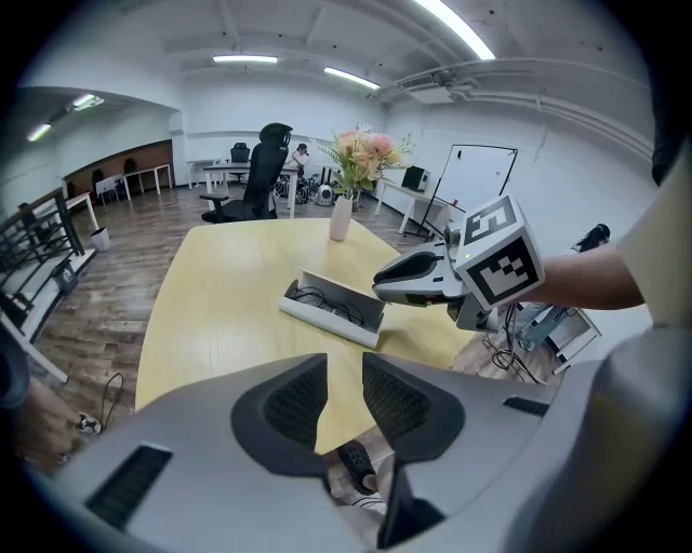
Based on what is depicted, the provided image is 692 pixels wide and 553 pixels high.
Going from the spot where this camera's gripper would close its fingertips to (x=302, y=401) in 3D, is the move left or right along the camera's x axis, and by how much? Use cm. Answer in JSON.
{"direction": "left", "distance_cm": 3.2}

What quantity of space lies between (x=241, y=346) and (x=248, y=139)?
5.470 meters

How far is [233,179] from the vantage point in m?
3.658

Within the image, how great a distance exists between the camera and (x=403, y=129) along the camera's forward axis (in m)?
3.685

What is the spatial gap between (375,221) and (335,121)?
11.767ft

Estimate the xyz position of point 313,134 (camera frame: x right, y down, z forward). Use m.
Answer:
(-0.943, -4.008, 3.880)

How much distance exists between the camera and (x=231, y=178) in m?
3.616

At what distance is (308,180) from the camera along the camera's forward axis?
372.5 centimetres

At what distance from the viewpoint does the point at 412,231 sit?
129.70 inches

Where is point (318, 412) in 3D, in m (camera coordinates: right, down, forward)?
(-0.019, 0.096, 0.093)

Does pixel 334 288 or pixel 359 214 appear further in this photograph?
pixel 359 214

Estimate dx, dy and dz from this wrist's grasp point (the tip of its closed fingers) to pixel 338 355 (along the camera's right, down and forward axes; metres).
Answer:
(-0.018, 0.065, 0.110)

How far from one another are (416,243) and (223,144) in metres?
5.389

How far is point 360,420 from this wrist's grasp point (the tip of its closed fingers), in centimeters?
12.8

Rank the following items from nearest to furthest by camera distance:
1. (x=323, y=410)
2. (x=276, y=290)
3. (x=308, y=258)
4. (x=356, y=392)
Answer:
(x=323, y=410) < (x=356, y=392) < (x=276, y=290) < (x=308, y=258)

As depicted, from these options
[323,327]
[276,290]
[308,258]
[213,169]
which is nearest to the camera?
[323,327]

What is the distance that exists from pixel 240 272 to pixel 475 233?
1.273 feet

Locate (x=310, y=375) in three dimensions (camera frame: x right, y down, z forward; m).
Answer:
(-0.021, 0.061, 0.087)

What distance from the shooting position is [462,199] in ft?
6.328

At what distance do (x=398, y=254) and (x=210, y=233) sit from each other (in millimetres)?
589

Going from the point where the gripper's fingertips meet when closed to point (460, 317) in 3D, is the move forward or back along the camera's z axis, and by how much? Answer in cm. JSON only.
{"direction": "forward", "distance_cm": 4.8}

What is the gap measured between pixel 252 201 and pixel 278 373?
1.393 metres

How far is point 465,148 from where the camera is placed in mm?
1795

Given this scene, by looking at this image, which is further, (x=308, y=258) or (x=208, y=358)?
(x=308, y=258)

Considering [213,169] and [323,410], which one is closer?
[323,410]

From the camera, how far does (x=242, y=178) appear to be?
3710 millimetres

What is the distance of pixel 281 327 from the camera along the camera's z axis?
236 millimetres
